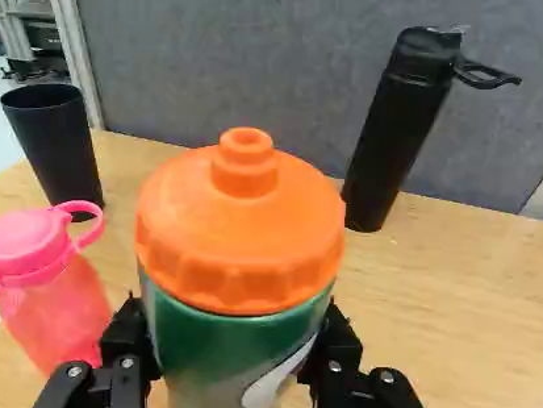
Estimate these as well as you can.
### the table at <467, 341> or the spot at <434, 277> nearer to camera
table at <467, 341>

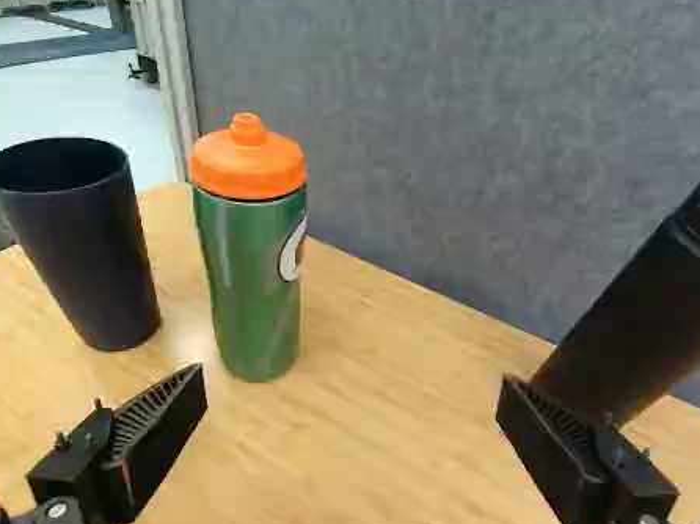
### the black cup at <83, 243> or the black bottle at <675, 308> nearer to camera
black bottle

